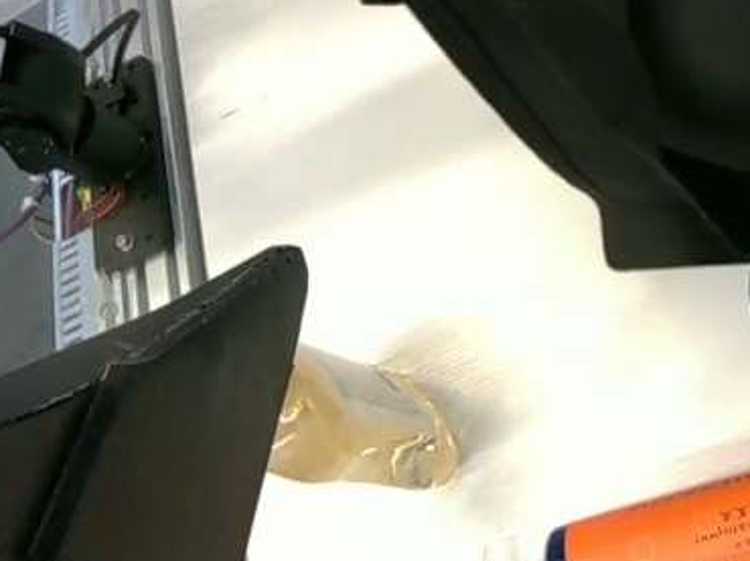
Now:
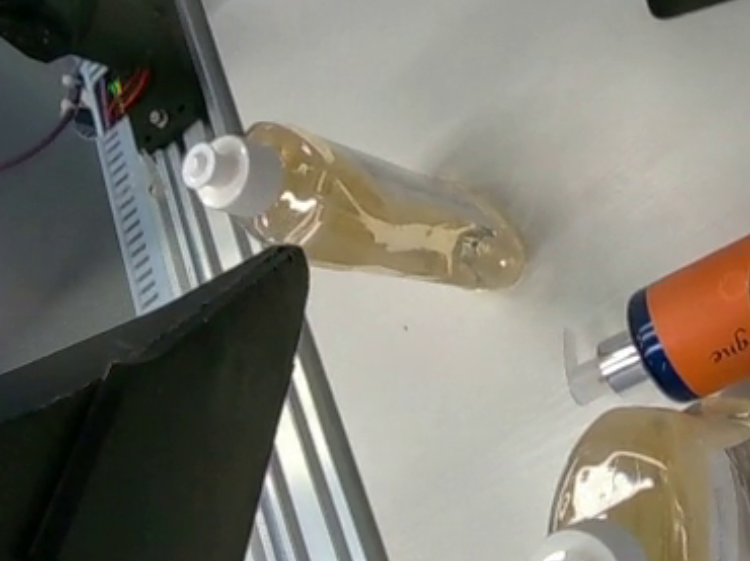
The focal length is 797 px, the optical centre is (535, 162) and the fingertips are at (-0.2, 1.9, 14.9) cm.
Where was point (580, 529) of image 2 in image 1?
out of view
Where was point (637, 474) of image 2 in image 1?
out of view
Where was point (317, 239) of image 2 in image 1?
[286, 456]
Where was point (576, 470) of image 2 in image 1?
out of view
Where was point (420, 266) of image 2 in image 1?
[366, 475]
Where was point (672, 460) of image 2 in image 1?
out of view
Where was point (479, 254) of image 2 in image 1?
[418, 461]
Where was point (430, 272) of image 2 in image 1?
[373, 478]
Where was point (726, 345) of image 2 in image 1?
out of view
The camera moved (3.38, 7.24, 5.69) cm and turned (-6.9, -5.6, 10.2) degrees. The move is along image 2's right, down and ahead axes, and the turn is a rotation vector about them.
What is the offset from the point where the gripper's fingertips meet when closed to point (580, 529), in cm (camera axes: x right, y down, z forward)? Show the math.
Match in image 1: out of view, so can't triangulate
Depth: about 22.0 cm
Right of the camera = (x - centre x) * depth / focal length = (580 - 535) * 22.0 / 797 = 1.2 cm
Down from the camera = (y - centre y) * depth / focal length = (529 - 162) * 22.0 / 797 = 10.1 cm
Offset = (right, down, depth) - fingertips = (1.2, 10.1, 22.0) - (-0.2, 1.9, 14.9) = (1.4, 8.2, 7.1) cm
Would the fingertips close on that exact spot? no
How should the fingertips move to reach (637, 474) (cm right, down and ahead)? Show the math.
Match in image 1: out of view, so can't triangulate
Depth: about 23.7 cm
Right of the camera = (x - centre x) * depth / focal length = (637 - 535) * 23.7 / 797 = 3.0 cm
Down from the camera = (y - centre y) * depth / focal length = (474 - 162) * 23.7 / 797 = 9.3 cm
Offset = (right, down, depth) - fingertips = (3.0, 9.3, 23.7) - (-0.2, 1.9, 14.9) = (3.2, 7.4, 8.8) cm
Would the fingertips close on that exact spot? no
